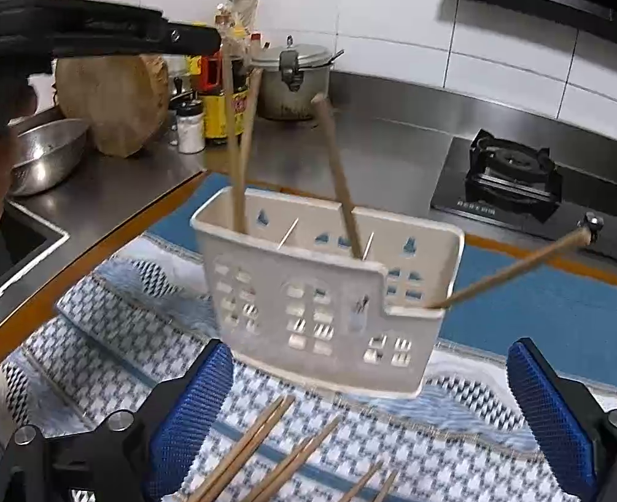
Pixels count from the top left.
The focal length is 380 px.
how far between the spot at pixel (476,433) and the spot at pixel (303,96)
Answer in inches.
about 33.2 inches
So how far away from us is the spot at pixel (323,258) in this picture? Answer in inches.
about 9.2 inches
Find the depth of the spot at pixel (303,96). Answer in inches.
about 35.3 inches
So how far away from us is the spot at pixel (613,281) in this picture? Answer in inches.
about 17.2 inches
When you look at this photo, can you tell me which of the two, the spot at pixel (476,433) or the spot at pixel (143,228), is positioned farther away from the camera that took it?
the spot at pixel (143,228)
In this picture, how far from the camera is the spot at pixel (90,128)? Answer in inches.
about 29.9 inches
